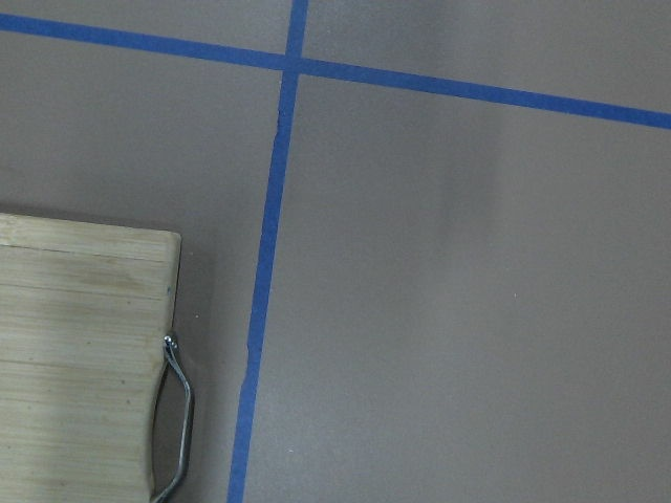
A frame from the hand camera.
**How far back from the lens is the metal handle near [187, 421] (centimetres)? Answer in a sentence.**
The metal handle near [187, 421] has a depth from the camera of 31 cm.

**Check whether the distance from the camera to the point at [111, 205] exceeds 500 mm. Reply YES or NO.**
NO

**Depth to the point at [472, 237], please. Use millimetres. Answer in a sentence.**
The point at [472, 237] has a depth from the camera of 325 mm.

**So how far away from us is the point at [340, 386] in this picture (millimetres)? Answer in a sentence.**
In this image, the depth of the point at [340, 386] is roughly 318 mm.

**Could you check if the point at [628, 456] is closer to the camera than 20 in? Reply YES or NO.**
YES

